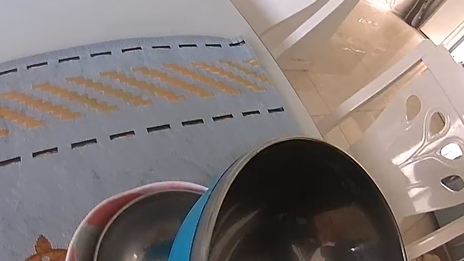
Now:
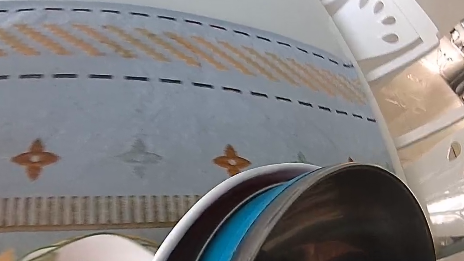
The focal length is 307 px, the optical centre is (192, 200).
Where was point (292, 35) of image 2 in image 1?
[149, 31]
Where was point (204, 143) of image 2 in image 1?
[15, 243]
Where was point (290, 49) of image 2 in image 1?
[142, 53]
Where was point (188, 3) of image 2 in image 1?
[7, 46]
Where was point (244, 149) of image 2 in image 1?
[62, 235]
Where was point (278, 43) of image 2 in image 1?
[125, 51]
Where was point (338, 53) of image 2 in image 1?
[223, 31]
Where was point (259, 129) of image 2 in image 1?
[83, 197]
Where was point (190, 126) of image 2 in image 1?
out of view
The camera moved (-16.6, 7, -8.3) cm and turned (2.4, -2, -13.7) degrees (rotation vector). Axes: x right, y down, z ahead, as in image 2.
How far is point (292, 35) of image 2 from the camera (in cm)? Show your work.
Same point in image 1: (149, 31)
Lens distortion: too large to triangulate
Estimated depth ≈ 46.5 cm
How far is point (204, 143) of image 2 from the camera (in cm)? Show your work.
Same point in image 1: (15, 243)
Lens distortion: too large to triangulate
Estimated depth ≈ 31.8 cm
